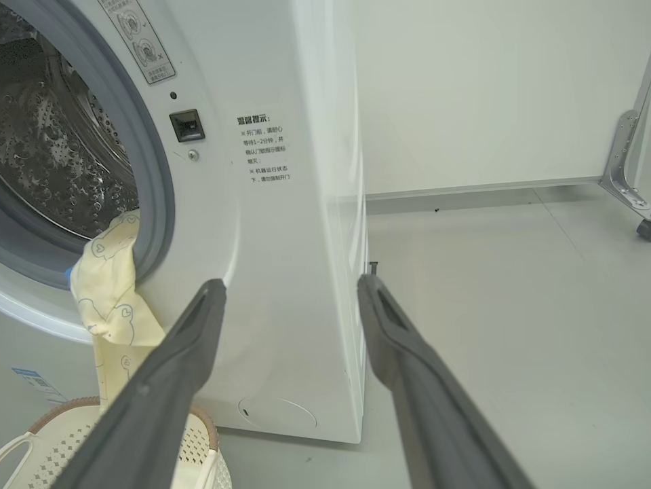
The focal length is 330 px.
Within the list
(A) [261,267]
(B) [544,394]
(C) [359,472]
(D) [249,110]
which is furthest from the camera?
(B) [544,394]

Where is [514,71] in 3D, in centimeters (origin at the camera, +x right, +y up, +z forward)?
(39.2, 35.9, 71.1)

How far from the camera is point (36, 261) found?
0.37m

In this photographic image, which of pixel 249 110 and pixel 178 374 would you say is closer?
pixel 178 374

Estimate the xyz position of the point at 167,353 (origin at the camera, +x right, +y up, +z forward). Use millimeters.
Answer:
(-36, -25, 73)

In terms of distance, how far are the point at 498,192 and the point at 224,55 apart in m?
0.98

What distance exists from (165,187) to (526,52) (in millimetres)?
761

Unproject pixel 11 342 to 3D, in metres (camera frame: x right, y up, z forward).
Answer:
(-0.486, -0.153, 0.454)

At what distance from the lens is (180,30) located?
188 millimetres

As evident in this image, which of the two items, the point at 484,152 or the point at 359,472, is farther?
the point at 484,152

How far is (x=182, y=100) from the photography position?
9.02 inches

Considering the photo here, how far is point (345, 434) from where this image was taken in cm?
45.3

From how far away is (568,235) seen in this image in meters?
0.82

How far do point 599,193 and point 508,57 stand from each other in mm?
494

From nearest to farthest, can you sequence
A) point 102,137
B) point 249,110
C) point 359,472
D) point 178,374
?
1. point 178,374
2. point 249,110
3. point 359,472
4. point 102,137

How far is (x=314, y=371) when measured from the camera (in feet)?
1.22

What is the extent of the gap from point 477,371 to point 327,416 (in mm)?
287

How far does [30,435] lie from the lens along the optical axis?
40.8 cm

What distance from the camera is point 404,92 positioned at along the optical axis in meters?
0.75

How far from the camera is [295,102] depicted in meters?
0.20

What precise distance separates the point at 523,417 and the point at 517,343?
136 millimetres

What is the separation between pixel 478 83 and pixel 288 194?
676mm

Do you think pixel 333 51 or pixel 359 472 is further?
pixel 359 472
